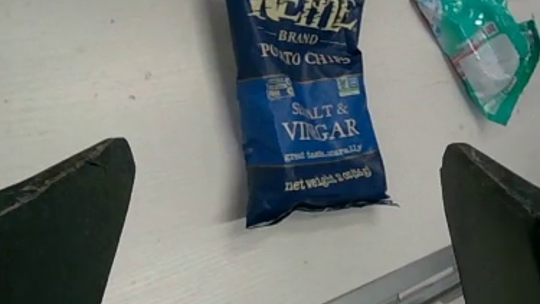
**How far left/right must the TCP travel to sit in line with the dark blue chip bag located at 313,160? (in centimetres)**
1.1 centimetres to the right

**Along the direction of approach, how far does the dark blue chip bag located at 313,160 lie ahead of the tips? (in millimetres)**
About 147 millimetres

